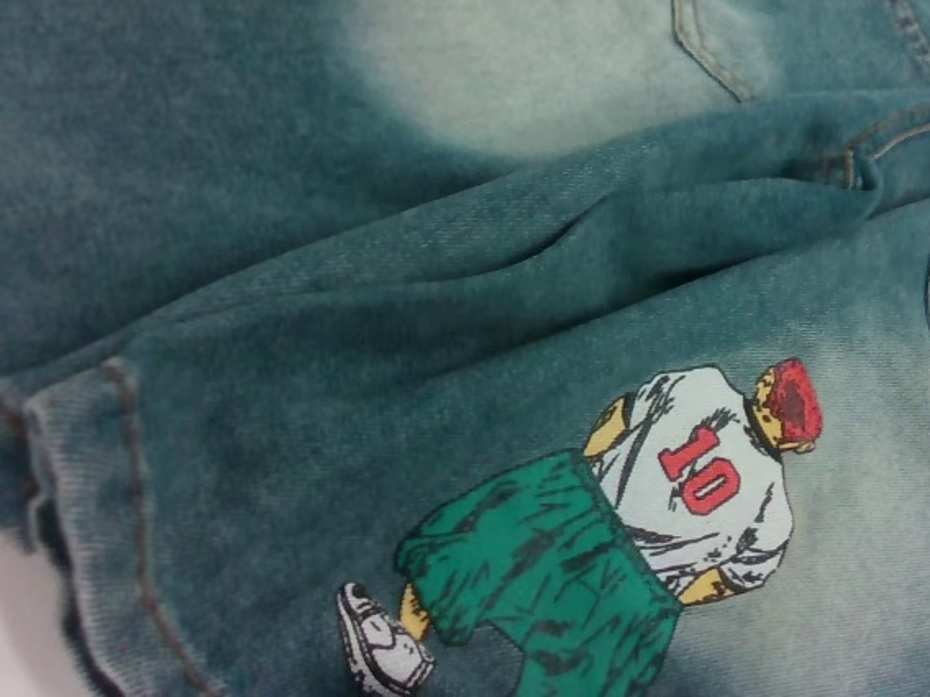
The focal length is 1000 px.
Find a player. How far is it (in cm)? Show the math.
Position in the image: (581, 553)
Opposite edges: (541, 459), (662, 656)
Apparent size = √((662 - 541)² + (656 - 459)²) = 231 px
Physical size ≈ 5.3 cm
Depth = focal length · physical size / apparent size = 1000 · 5.3 / 231 = 22.9 cm
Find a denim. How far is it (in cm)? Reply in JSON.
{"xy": [378, 192], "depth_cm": 25.2}
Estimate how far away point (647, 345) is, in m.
0.251
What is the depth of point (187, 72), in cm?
23.9
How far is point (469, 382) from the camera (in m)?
0.221
